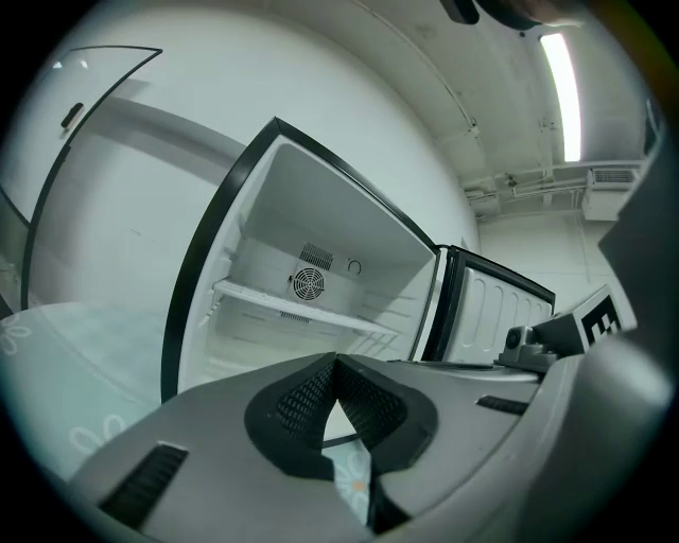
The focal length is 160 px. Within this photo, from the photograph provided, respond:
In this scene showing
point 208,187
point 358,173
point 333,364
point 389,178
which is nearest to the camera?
point 333,364

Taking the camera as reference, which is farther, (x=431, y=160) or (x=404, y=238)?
(x=431, y=160)

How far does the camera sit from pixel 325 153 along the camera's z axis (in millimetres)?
179

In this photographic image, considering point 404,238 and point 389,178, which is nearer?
point 404,238

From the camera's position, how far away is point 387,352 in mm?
328

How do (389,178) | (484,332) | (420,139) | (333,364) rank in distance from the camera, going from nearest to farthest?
(333,364), (484,332), (389,178), (420,139)

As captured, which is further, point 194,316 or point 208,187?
point 208,187

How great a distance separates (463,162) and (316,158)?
5.483 feet

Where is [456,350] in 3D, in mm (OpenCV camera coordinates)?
(231, 155, 254)

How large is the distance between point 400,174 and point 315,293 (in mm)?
833

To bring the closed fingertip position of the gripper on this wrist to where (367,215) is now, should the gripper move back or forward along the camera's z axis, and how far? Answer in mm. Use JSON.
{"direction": "forward", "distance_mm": 149}

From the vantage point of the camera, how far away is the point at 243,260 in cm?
31.0

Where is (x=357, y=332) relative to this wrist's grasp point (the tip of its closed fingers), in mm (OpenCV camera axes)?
(42, 115, 315)

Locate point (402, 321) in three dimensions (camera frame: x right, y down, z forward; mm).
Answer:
(140, 111, 331)

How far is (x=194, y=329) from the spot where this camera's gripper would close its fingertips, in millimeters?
151

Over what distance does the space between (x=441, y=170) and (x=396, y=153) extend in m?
0.640

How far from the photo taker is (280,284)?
354 millimetres

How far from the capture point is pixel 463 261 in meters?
0.280

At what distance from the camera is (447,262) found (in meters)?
0.300

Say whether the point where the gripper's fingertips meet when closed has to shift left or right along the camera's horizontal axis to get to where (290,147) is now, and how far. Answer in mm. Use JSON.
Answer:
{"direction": "left", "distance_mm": 67}

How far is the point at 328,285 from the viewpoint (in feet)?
1.365

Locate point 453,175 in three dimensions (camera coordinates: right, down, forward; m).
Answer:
(1.118, -0.942, 1.229)

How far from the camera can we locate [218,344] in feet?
0.924

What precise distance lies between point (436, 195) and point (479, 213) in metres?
0.978

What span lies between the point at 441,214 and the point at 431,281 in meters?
0.998

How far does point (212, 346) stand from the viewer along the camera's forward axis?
0.275m

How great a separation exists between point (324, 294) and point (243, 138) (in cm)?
56.0
